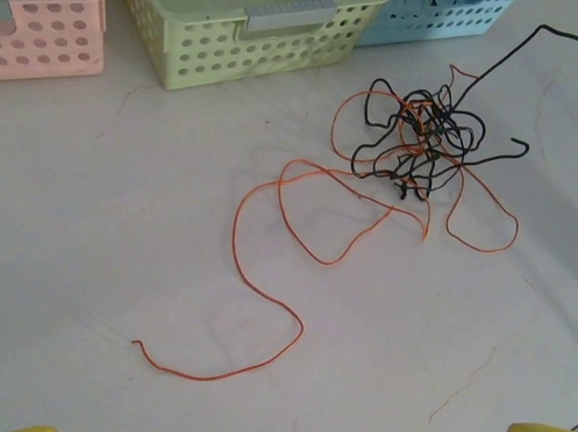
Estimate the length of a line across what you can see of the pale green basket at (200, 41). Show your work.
Physical span ≈ 19.6 cm
Edge pixels: (145, 44), (355, 44)
Span in pixels = 355 − 145 = 210 px
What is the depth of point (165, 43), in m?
0.349
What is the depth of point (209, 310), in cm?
33.2
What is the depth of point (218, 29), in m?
0.350
